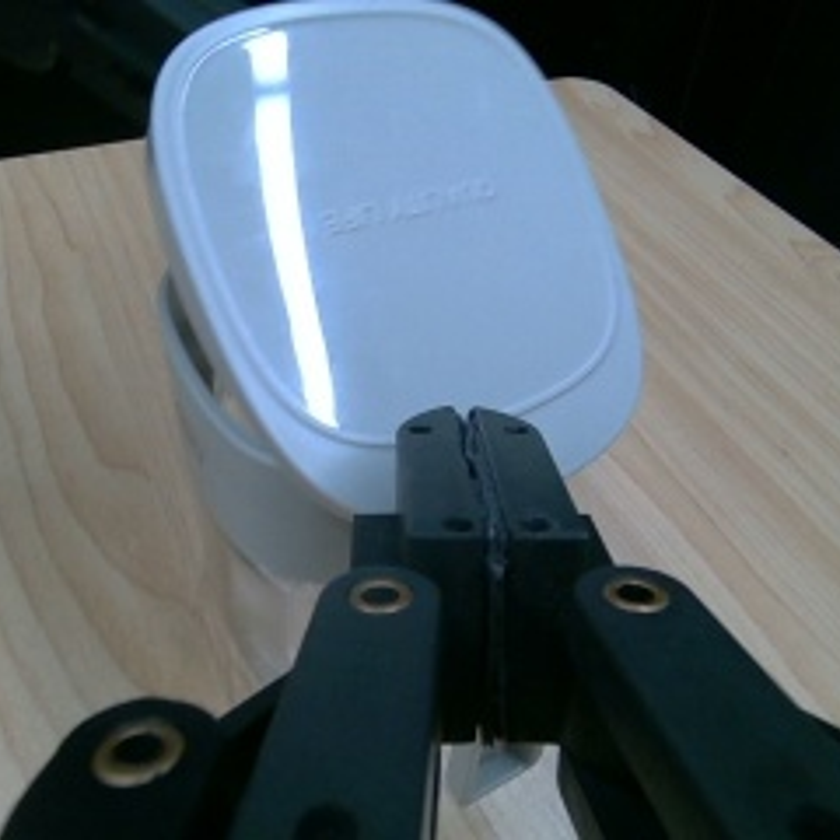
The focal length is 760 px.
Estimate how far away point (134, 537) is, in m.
0.234
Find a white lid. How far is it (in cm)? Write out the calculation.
Pixel: (400, 271)
Edge pixels: (183, 301), (593, 192)
Span in the image = √((593 - 183)² + (301 - 192)²) = 424 px
Real span ≈ 7.8 cm
Distance from the camera = focal length · real span / span in the image = 760 · 7.8 / 424 = 14.0 cm
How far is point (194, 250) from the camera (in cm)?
12.0
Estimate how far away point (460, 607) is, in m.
0.080
